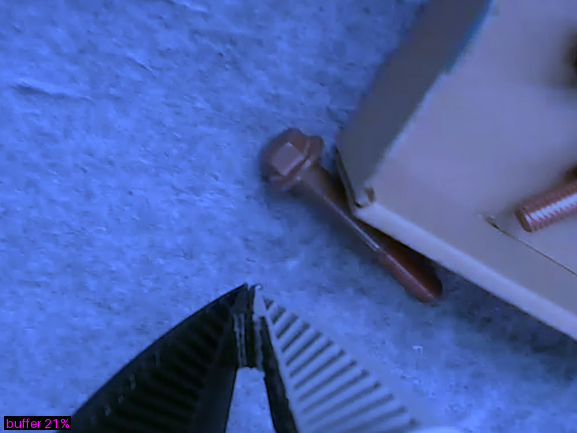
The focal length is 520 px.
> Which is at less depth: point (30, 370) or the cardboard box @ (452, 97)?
the cardboard box @ (452, 97)
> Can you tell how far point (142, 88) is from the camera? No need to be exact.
149 mm
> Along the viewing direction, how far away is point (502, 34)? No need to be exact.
141 mm
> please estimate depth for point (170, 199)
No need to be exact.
161 mm
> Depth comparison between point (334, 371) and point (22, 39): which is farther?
point (22, 39)
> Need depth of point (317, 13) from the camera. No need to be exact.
142 mm
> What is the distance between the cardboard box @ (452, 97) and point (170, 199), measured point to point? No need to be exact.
89 mm
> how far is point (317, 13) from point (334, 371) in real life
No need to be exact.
96 mm
